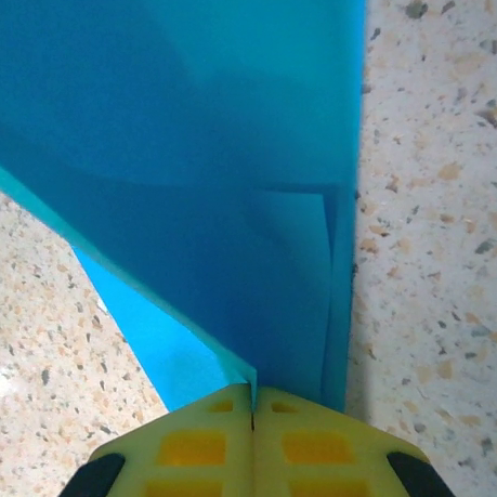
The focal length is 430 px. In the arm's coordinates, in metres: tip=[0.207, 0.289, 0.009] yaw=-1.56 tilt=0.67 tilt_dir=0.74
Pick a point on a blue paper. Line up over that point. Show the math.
Blue paper: pixel (173, 126)
Going straight down, the gripper lands at: (259, 404)
Gap right in the picture ~ -0.019 m
Gap up in the picture ~ 0.064 m
Picture right, in the arm's axes = (cos(yaw), sin(yaw)) = (cos(-1.56), sin(-1.56)) = (0.011, -1.000)
Picture up, in the arm's axes = (-sin(yaw), cos(yaw)) = (1.000, 0.011)
Move = gap right * picture right + gap up * picture up = -0.019 * (0.011, -1.000) + 0.064 * (1.000, 0.011) = (0.064, 0.020) m
New position = tip + move = (0.207, 0.289) + (0.064, 0.020) = (0.271, 0.309) m
Length of the move = sqrt(0.064**2 + 0.020**2) = 0.067 m
Lined up to begin with (within 0.02 m)? 0.067 >= 0.02, so no
